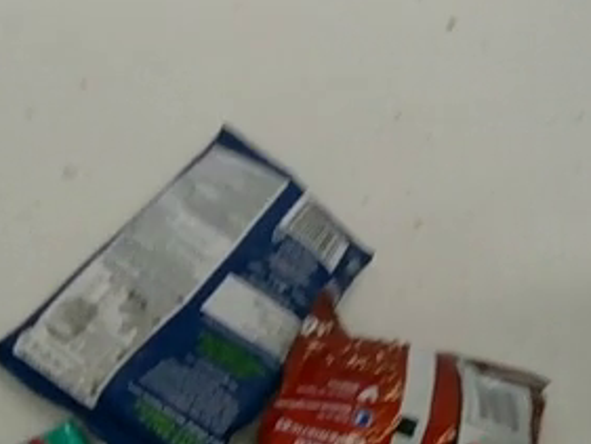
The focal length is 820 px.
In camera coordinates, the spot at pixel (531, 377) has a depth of 44 cm.
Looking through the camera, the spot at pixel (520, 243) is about 52 cm away.
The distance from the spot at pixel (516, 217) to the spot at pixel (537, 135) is 7 cm.
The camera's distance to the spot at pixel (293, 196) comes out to 46 cm.
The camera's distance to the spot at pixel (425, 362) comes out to 39 cm.
